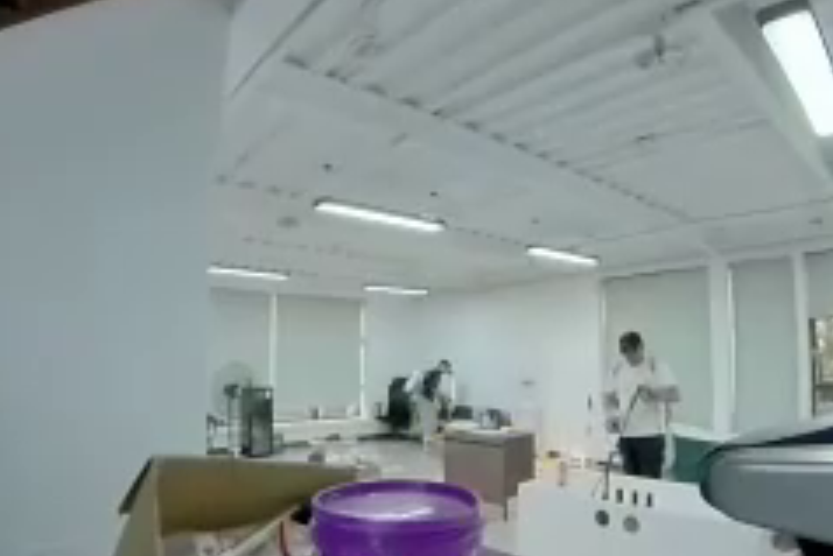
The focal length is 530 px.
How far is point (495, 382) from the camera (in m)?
6.050
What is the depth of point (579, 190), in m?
4.114
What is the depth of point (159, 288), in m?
1.531
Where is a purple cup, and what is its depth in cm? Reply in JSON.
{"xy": [400, 529], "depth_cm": 43.0}
